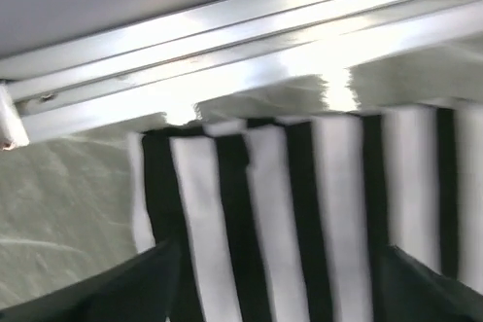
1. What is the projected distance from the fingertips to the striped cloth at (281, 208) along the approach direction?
Approximately 2.4in.
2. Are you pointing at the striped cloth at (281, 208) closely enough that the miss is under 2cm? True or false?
False.
